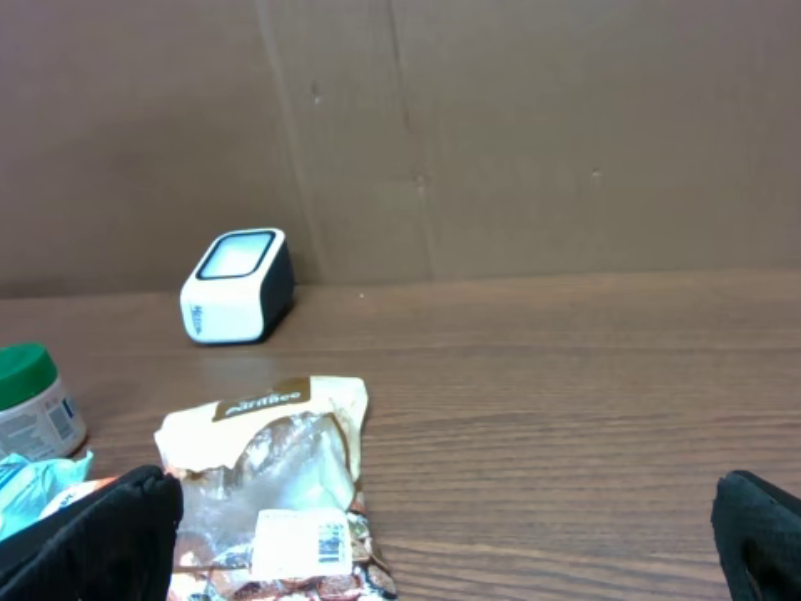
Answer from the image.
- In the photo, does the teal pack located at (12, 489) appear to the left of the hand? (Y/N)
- Y
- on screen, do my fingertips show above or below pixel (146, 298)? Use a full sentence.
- The fingertips appear below pixel (146, 298) in the photo.
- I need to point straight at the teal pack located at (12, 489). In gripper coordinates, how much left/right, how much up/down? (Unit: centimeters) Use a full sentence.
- The in-plane displacement from the gripper axis to the teal pack located at (12, 489) amounts to 28.7 centimeters to the left and 18.4 centimeters down.
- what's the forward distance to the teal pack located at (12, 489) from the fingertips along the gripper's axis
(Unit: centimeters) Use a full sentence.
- The remaining forward travel before the fingers are even with the teal pack located at (12, 489) is 18.8 centimeters.
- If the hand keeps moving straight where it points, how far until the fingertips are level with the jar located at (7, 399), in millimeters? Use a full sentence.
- For the fingertips to be even with the jar located at (7, 399), the arm must advance 244 millimeters.
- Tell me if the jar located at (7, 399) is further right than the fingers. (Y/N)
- N
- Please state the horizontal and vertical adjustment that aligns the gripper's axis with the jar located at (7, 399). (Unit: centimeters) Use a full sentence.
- The in-plane displacement from the gripper axis to the jar located at (7, 399) amounts to 32.3 centimeters to the left and 15.4 centimeters down.
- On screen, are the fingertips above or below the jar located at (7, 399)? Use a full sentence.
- In the 2D image, the fingertips are below the jar located at (7, 399).
